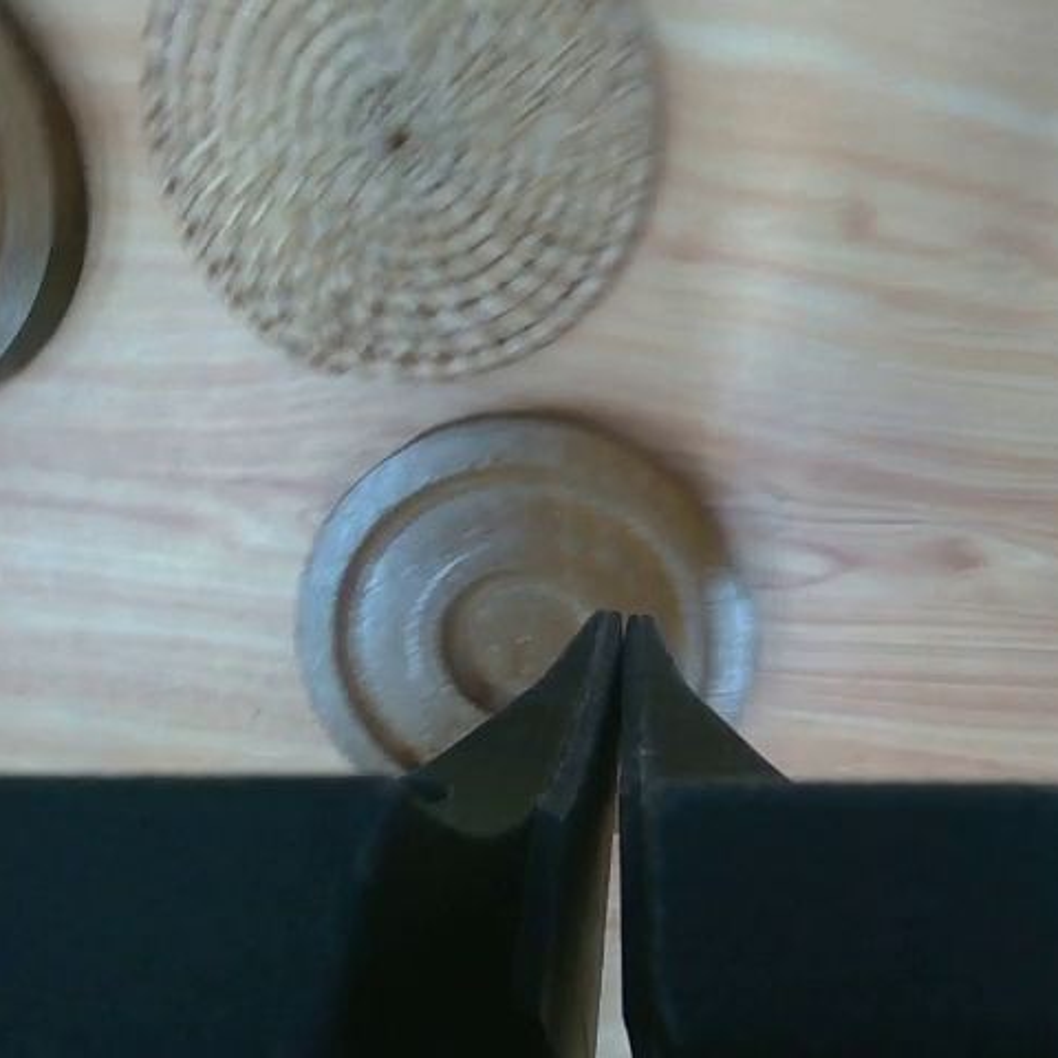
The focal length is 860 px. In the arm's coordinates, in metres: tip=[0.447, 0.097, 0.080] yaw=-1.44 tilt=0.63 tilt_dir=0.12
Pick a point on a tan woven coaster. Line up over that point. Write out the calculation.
Tan woven coaster: at (408, 181)
Where the gripper would land: (631, 546)
Offset right in the image ≈ -0.047 m
Offset up in the image ≈ 0.082 m
Image right, in the arm's axes = (cos(yaw), sin(yaw)) = (cos(-1.44), sin(-1.44)) = (0.130, -0.991)
Image up, in the arm's axes = (-sin(yaw), cos(yaw)) = (0.991, 0.130)
Move = offset right · image right + offset up · image up = -0.047 · (0.130, -0.991) + 0.082 · (0.991, 0.130) = (0.075, 0.057) m
Target = tip + move = (0.447, 0.097) + (0.075, 0.057) = (0.522, 0.154) m
Distance to move = √(0.075² + 0.057²) = 0.094 m
Lined up before the move (within 0.02 m)? 0.094 ≥ 0.02, so no
